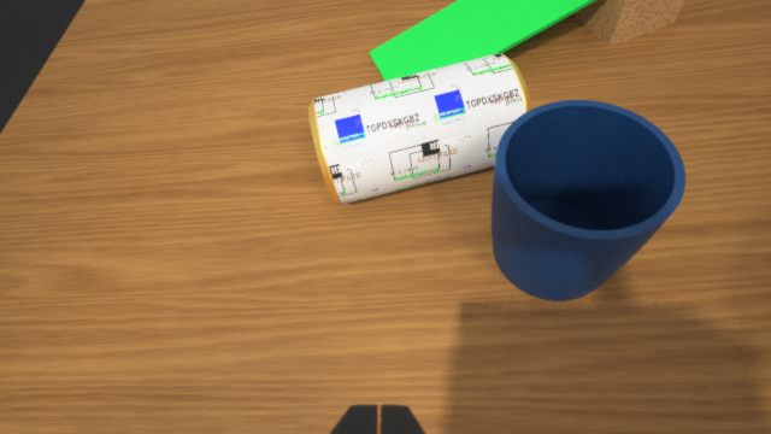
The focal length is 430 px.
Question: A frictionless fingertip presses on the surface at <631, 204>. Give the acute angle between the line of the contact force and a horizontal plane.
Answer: ~4 degrees

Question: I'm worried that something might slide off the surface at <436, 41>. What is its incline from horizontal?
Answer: ~14 degrees

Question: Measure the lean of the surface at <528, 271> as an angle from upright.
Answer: ~5 degrees

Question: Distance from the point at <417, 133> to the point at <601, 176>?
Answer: ~10 cm

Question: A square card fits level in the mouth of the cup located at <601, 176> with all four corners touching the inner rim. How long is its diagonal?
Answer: ~7 cm

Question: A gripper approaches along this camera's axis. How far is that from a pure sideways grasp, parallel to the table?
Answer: ~57 degrees

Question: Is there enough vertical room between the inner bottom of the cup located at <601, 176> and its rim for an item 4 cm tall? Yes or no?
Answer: yes

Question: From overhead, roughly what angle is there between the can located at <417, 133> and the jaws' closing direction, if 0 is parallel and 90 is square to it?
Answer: ~13 degrees

